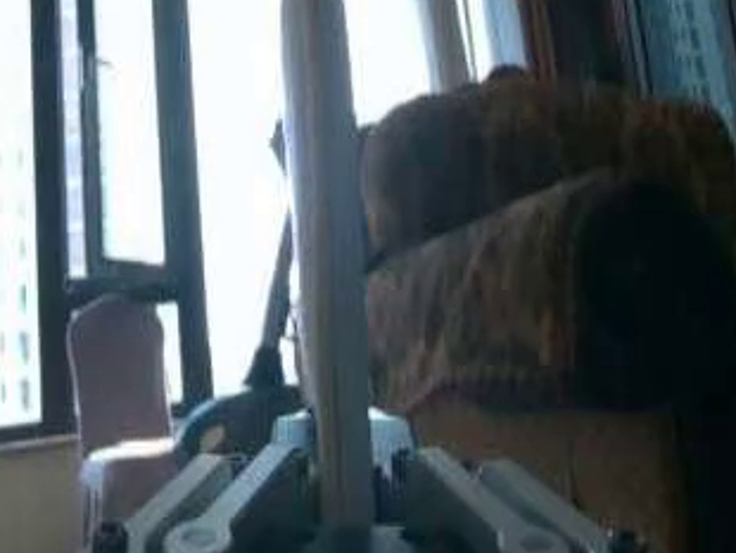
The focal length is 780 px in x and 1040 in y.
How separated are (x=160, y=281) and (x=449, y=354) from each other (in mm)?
2581

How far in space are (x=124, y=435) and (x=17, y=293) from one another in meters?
0.681

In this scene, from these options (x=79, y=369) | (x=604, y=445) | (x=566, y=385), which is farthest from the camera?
(x=79, y=369)

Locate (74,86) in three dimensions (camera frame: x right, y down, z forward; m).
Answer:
(-1.319, -0.638, 3.313)

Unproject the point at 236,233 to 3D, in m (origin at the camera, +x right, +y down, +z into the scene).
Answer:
(-0.625, -0.154, 3.576)

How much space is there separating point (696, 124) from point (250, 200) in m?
2.240

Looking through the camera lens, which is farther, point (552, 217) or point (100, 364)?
point (100, 364)

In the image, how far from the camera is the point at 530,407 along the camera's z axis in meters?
1.103

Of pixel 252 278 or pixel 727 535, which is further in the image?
pixel 252 278

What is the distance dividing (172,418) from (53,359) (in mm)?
550

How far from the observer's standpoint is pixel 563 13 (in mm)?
3939

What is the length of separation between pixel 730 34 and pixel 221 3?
88.01 inches

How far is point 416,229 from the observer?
1.470 metres

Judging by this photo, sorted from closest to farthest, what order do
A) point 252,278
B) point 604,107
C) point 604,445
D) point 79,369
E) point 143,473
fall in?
point 604,445 → point 604,107 → point 143,473 → point 79,369 → point 252,278

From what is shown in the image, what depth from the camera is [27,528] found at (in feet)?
9.575

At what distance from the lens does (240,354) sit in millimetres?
3473

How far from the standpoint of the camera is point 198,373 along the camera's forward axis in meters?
3.409

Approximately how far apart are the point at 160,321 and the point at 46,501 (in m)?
0.684

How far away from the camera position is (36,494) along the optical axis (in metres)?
2.949

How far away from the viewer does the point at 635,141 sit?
174.3 centimetres

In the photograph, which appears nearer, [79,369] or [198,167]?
[79,369]

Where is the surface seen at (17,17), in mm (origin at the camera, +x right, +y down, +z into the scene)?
(-1573, -868, 3267)

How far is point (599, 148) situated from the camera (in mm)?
1683
